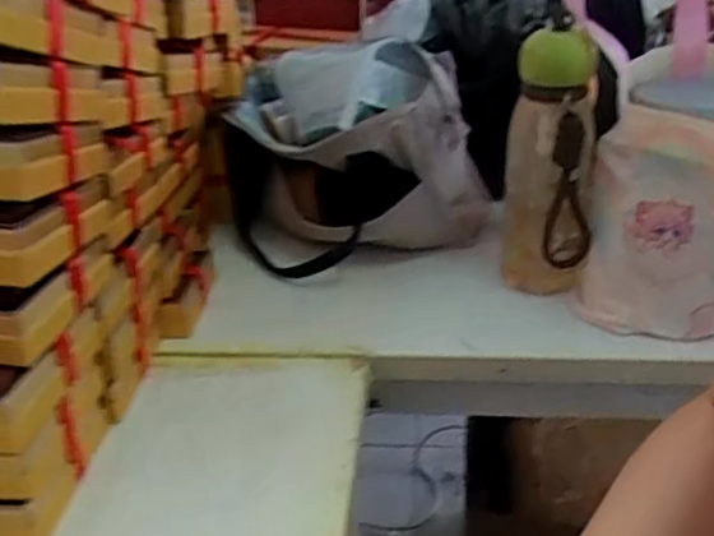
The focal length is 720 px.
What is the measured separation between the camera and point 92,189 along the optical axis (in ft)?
1.48

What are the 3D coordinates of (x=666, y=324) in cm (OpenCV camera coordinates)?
(24.4, 4.5, 56.6)

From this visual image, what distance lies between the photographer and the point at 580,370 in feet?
1.89

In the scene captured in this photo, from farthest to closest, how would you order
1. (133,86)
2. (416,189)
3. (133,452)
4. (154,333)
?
(416,189) → (154,333) → (133,86) → (133,452)

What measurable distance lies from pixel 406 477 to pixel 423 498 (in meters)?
0.07

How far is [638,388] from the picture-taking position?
1.915 feet

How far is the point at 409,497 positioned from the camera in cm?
140.2

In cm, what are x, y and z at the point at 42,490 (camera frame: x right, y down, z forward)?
(-18.0, 12.7, 41.0)

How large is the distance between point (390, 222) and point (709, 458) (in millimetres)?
361

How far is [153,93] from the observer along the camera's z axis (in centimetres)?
56.7

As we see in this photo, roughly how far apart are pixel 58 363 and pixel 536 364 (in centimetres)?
35.3

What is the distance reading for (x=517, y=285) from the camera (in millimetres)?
659

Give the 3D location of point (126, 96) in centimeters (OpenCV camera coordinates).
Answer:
(-16.7, -12.4, 51.9)

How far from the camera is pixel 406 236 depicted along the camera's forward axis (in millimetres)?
702

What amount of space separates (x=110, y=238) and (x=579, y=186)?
376 millimetres

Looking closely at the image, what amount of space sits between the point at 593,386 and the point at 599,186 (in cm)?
16.4

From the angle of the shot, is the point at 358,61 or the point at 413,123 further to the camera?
the point at 358,61

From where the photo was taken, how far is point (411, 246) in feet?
2.34

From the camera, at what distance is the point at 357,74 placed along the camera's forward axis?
2.346 ft

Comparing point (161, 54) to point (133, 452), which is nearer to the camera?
point (133, 452)

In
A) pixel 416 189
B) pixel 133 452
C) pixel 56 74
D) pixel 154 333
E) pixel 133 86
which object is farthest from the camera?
pixel 416 189

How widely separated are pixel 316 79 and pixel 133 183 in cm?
28.5
